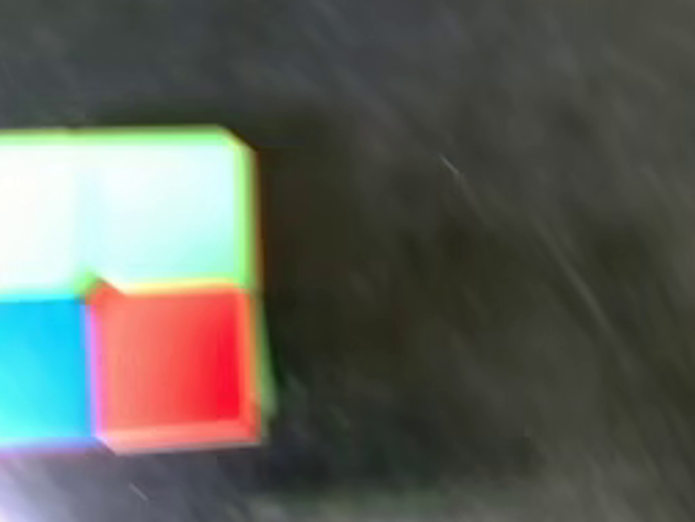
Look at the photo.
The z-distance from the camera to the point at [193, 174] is fifteen centimetres.
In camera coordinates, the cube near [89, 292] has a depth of fifteen centimetres.
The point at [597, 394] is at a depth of twenty centimetres.
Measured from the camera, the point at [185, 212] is fifteen centimetres away.
